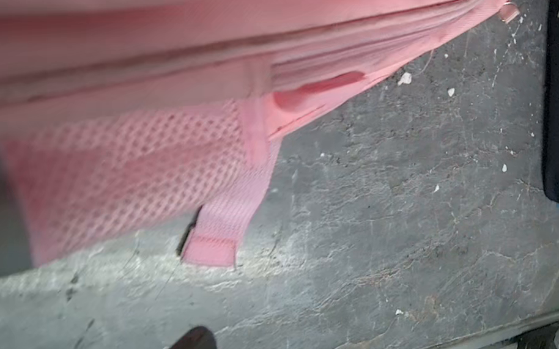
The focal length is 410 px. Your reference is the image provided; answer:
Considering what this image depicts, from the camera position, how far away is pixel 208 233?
0.725 feet

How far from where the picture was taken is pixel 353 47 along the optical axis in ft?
0.541

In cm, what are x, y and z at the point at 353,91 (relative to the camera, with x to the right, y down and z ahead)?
(3.5, -3.6, 18.9)

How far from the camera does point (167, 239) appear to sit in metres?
0.213

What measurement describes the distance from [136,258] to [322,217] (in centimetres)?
9.5

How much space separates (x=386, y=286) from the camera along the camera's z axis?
11.56 inches

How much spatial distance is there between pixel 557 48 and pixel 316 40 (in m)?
0.301

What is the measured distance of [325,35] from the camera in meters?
0.153

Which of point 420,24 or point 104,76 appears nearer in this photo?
point 104,76

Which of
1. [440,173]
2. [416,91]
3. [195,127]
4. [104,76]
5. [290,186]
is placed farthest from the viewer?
[440,173]

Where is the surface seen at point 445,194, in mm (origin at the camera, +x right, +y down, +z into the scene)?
(129, 15, 304)

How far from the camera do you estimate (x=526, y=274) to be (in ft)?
1.306

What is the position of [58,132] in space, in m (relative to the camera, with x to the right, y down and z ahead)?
(-0.056, -0.012, 0.130)

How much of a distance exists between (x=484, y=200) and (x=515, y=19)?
15.1cm

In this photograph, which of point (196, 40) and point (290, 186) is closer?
point (196, 40)

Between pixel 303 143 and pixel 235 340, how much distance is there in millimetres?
102

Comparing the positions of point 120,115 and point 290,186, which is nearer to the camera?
point 120,115

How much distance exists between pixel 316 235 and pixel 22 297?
129 mm

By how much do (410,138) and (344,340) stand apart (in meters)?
0.133

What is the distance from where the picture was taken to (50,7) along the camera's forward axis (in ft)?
0.371

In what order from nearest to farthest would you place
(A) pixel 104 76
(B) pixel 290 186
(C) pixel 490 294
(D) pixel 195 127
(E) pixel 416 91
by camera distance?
(A) pixel 104 76 → (D) pixel 195 127 → (B) pixel 290 186 → (E) pixel 416 91 → (C) pixel 490 294

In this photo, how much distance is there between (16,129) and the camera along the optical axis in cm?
12.1

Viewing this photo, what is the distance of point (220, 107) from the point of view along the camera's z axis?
0.154 m
